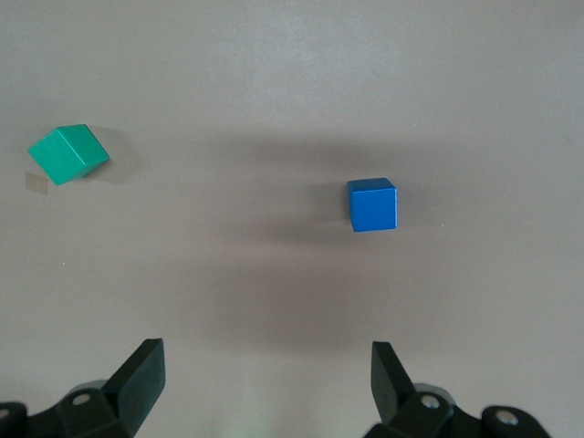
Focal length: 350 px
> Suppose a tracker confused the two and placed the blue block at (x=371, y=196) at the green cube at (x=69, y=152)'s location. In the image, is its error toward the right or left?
left
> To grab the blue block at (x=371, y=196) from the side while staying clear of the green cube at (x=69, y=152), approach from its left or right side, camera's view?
right
